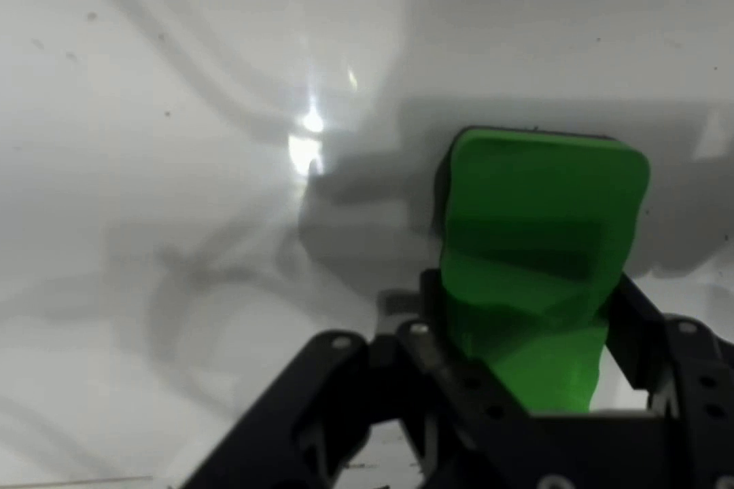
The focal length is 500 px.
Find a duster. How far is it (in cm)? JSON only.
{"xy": [544, 190], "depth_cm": 13.9}
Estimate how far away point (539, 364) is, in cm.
15.7
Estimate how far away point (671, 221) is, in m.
0.172
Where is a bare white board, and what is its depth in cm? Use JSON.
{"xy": [194, 170], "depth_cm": 14.7}
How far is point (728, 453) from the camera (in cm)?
7.6
